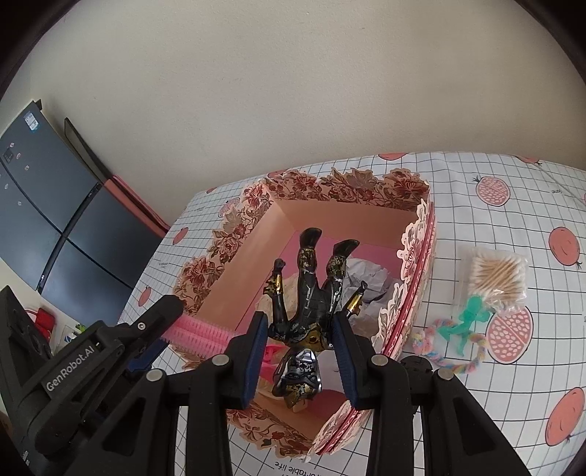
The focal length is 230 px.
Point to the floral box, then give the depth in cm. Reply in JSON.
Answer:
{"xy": [413, 256], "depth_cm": 14.4}

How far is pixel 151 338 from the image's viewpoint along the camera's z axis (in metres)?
0.114

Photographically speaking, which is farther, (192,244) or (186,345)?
(192,244)

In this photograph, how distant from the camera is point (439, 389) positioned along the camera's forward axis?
0.057m

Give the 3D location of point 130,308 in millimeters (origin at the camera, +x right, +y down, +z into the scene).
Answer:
(-520, 157, 552)

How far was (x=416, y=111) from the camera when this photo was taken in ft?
1.090

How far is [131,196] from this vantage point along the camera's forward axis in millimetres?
1215

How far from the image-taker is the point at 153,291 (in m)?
0.529

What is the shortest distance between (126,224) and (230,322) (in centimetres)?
139.8

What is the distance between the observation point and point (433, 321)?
0.201 meters

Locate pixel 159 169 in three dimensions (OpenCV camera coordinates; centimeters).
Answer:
(-66.2, -42.8, 87.6)

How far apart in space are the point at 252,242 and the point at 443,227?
0.267 metres

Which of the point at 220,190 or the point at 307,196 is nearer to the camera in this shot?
the point at 307,196

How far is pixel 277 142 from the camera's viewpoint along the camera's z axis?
54.9 centimetres

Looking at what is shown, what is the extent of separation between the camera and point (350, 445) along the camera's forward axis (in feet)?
0.540

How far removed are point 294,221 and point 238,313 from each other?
167 mm

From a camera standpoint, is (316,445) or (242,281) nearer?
(316,445)

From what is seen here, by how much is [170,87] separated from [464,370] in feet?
2.872
